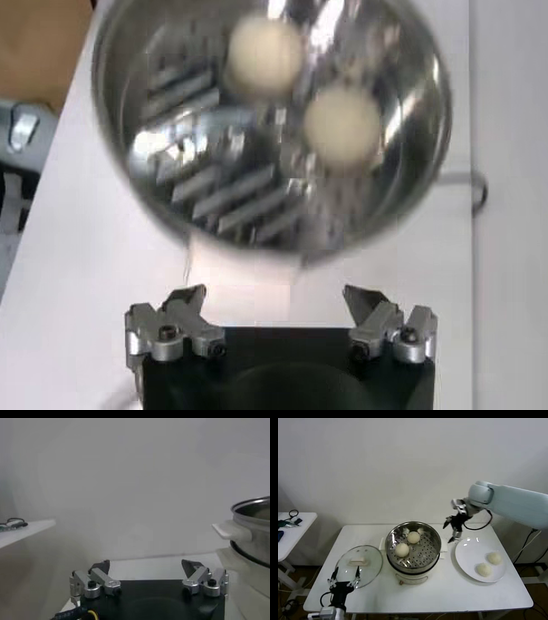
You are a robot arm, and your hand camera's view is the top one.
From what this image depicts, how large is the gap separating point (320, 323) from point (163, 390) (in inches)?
14.47

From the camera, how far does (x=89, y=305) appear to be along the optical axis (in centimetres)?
42.9

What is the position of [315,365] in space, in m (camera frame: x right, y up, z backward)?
(0.016, -0.061, -0.139)

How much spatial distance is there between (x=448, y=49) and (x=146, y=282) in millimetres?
595

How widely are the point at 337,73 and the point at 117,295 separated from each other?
36.1cm

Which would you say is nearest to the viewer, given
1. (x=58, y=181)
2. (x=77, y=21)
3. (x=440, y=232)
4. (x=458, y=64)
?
(x=58, y=181)

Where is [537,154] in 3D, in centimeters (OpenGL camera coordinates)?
(41.4, 8.0, -58.8)

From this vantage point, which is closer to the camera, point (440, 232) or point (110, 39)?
point (110, 39)

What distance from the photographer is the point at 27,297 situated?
0.420 meters

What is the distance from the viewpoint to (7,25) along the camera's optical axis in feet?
4.302

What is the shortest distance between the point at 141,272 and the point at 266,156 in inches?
8.87

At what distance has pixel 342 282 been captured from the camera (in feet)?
1.595

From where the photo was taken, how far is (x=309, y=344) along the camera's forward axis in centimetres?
15.5

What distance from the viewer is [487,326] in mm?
499

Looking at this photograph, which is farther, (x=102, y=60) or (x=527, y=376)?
(x=527, y=376)

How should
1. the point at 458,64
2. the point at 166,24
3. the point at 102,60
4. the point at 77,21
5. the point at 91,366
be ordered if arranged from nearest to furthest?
the point at 102,60
the point at 166,24
the point at 91,366
the point at 458,64
the point at 77,21

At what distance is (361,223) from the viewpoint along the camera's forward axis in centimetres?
35.4

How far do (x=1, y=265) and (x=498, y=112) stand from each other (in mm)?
1121

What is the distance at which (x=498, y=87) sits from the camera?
604mm

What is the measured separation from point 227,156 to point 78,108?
0.278 m

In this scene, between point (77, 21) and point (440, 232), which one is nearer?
point (440, 232)

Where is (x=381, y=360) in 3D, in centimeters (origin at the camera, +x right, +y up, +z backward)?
(4.3, -6.3, -14.9)

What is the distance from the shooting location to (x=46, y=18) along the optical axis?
1339mm
